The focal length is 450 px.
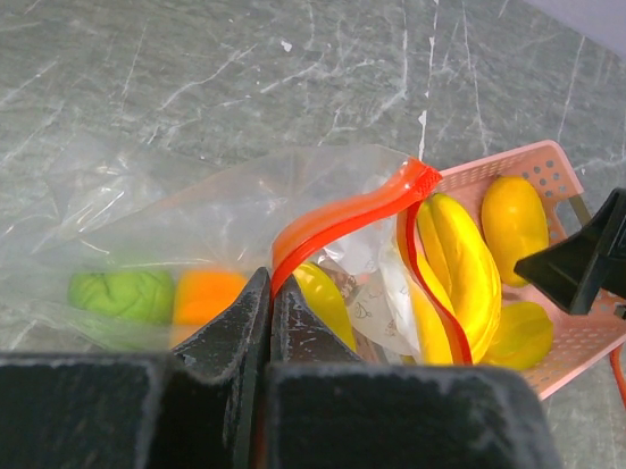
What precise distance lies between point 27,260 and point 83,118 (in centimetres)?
12.7

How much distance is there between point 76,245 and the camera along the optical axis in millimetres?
340

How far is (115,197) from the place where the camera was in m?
0.36

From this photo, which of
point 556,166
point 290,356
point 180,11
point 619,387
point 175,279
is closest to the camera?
point 290,356

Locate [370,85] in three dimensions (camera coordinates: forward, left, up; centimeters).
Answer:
(50.4, -6.5, 16.9)

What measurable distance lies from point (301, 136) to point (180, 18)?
167mm

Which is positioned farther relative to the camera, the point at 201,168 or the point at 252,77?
the point at 252,77

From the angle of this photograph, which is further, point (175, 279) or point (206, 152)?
point (206, 152)

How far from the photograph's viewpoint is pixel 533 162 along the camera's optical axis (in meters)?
0.50

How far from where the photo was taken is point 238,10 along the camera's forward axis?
459mm

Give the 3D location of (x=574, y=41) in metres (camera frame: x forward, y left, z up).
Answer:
(0.694, -0.404, 0.300)

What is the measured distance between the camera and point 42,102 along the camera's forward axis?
14.04 inches

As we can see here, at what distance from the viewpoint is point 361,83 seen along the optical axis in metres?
0.50

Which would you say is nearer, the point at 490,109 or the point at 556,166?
the point at 556,166

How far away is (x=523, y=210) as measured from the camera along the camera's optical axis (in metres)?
0.47

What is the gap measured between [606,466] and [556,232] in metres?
0.26

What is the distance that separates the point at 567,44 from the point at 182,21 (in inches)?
22.87

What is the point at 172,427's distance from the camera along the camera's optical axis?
0.04m

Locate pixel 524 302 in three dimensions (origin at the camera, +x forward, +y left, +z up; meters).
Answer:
(0.449, -0.209, -0.067)

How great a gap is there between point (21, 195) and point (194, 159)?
141 millimetres

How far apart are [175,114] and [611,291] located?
0.40 metres

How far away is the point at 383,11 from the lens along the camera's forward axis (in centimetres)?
54.4

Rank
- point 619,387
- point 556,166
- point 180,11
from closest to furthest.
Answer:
1. point 180,11
2. point 556,166
3. point 619,387
